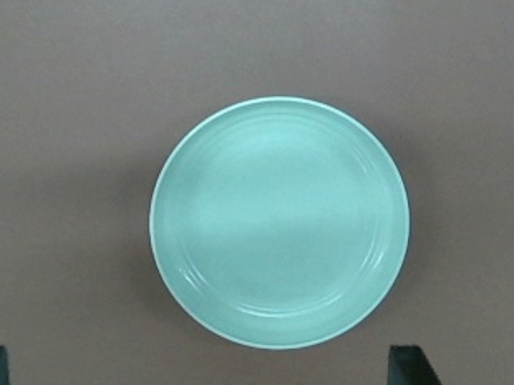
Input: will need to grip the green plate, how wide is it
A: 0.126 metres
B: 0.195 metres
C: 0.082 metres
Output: B
